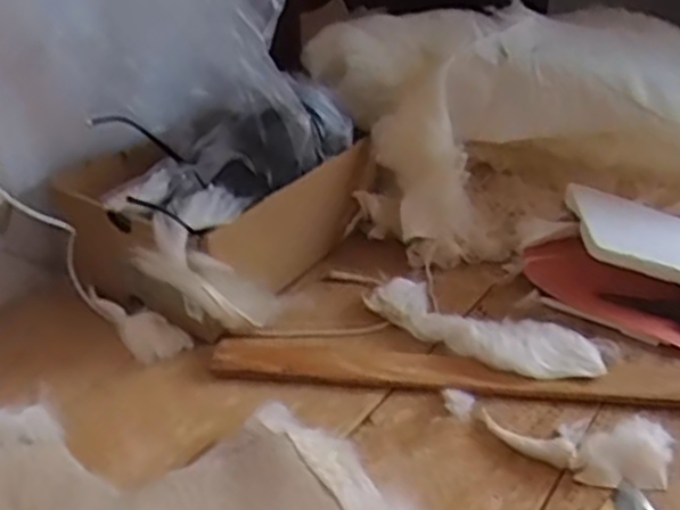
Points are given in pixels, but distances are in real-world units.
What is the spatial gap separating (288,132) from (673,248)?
0.476 m

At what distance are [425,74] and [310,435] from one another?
1.583 feet

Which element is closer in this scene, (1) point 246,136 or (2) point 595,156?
(1) point 246,136

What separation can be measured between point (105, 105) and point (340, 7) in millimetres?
742

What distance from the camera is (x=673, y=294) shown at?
815mm

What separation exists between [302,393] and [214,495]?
0.545ft

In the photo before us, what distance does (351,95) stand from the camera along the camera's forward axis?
36.21 inches

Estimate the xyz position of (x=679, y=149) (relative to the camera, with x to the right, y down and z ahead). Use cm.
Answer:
(41.9, -13.1, 93.5)

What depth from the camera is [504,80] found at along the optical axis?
0.928 meters

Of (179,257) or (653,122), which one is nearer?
(179,257)

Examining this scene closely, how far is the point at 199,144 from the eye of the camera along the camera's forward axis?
2.892ft

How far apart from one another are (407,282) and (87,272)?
328 mm

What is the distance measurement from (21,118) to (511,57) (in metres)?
0.536

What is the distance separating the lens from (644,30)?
1.077m

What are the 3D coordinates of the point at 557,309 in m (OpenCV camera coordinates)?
(0.240, 0.059, 0.835)

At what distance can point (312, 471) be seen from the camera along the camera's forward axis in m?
0.587

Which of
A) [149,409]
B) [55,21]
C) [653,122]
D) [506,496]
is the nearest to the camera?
[506,496]

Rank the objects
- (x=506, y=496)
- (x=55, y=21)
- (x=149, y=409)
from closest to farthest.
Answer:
(x=506, y=496)
(x=149, y=409)
(x=55, y=21)

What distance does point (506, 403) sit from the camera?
70.7 cm

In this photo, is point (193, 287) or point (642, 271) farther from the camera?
point (642, 271)

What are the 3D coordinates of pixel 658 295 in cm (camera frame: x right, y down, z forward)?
(35.0, 4.4, 82.2)

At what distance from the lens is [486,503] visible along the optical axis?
61.0 cm

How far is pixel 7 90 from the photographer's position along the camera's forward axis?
0.799 m
